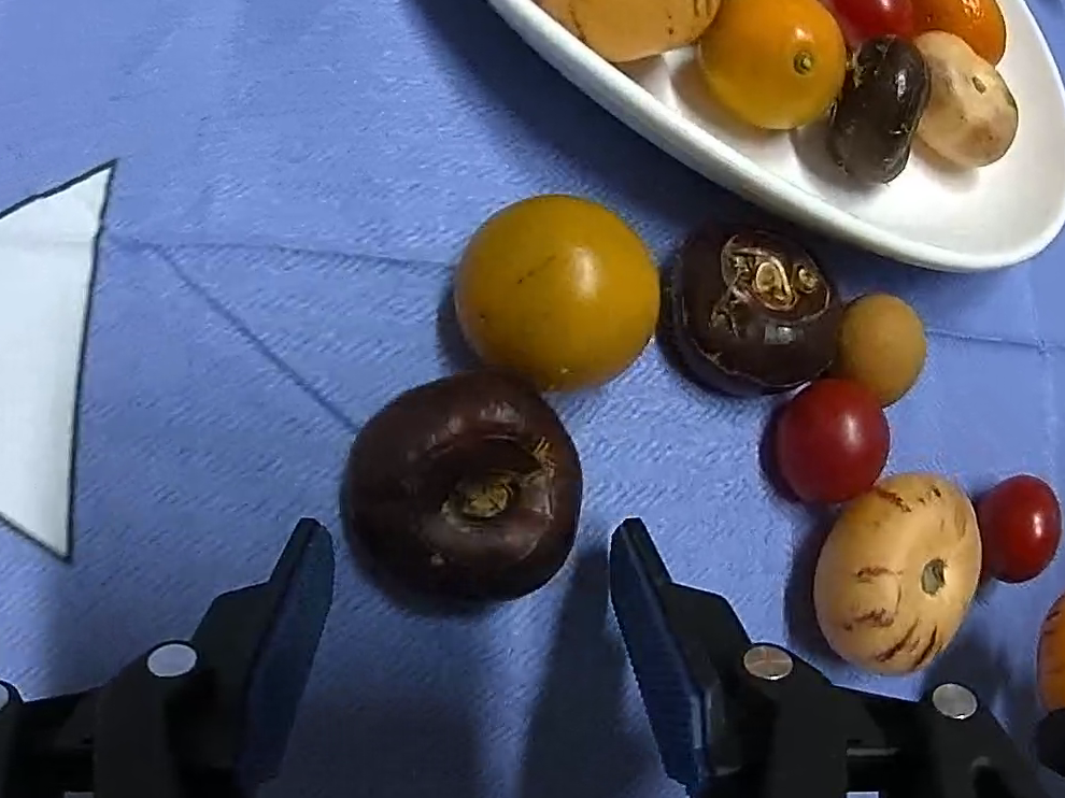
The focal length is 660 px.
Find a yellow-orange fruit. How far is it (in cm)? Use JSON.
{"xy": [557, 291], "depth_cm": 10.8}
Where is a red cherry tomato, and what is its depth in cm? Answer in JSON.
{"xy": [832, 442], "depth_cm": 12.4}
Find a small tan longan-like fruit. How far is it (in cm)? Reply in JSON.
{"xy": [882, 335], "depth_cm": 12.9}
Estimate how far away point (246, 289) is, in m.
0.134
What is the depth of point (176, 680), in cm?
7.0
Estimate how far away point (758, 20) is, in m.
0.124
